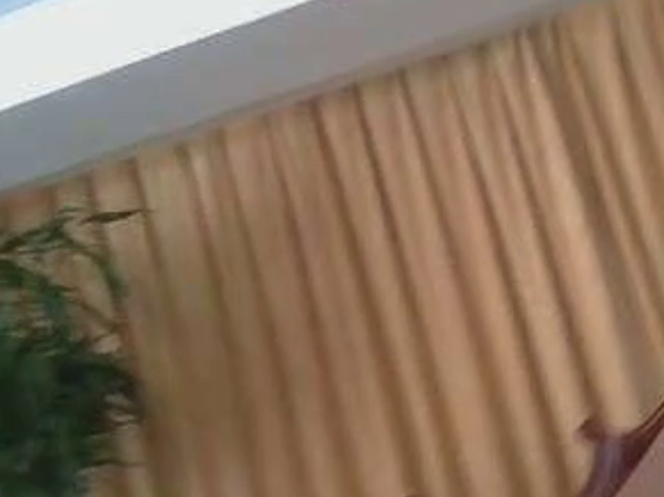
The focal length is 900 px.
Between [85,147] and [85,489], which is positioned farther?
[85,147]

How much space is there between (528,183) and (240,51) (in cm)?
103.3

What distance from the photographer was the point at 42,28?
2719 millimetres

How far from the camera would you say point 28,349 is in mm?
2659

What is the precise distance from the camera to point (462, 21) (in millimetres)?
2882

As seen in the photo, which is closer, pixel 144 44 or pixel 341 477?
pixel 144 44

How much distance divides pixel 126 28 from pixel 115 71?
0.406ft

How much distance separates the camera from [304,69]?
2969 mm

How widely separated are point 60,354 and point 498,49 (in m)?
1.76

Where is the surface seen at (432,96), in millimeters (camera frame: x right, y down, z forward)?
(362, -535, 3204)

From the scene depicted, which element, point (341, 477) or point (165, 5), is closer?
point (165, 5)

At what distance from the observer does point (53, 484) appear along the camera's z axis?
261.3 centimetres

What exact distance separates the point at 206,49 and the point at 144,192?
0.96 metres

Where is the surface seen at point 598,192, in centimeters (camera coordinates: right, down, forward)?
(89.8, -19.1, 294.5)

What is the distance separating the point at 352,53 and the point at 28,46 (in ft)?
3.09

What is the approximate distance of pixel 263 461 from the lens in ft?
10.39

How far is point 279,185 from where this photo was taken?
3326 mm

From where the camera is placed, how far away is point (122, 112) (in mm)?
2969

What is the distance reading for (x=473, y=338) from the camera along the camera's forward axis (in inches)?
118.25

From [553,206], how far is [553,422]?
0.73 meters

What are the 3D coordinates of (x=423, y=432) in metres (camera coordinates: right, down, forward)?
(0.312, 0.627, 3.008)
